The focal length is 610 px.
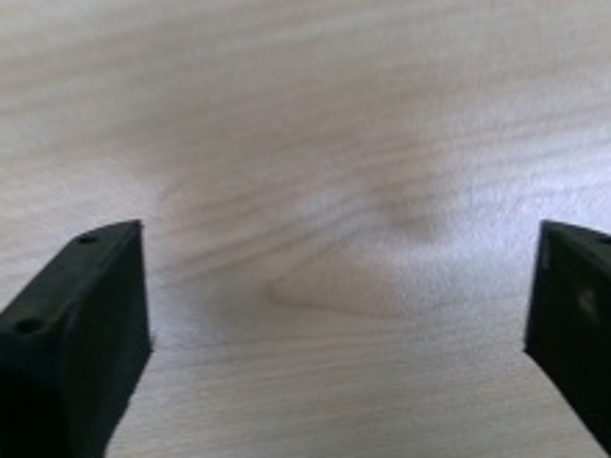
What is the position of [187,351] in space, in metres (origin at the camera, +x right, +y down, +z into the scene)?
(-0.027, 0.028, 0.136)

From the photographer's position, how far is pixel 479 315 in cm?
14.0

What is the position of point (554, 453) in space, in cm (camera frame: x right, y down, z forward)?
(6.2, 5.6, 15.2)

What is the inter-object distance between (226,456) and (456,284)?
68 millimetres

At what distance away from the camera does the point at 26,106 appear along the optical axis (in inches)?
4.69

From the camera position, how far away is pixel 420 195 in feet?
0.431

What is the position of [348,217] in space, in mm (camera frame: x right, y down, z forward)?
(9, -2, 131)

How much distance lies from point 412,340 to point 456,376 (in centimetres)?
1.5

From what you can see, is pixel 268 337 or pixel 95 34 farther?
pixel 268 337

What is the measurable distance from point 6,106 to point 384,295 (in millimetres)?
89

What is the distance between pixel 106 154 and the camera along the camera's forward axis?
12.3 cm

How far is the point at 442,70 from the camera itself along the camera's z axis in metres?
0.125

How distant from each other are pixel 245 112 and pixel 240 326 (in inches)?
1.87

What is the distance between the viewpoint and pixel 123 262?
0.088m

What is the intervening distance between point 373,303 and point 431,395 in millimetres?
28

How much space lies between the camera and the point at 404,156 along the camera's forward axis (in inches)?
5.06

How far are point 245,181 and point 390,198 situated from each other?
3.1cm

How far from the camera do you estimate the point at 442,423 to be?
0.147 metres

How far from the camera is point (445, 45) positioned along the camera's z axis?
4.85 inches
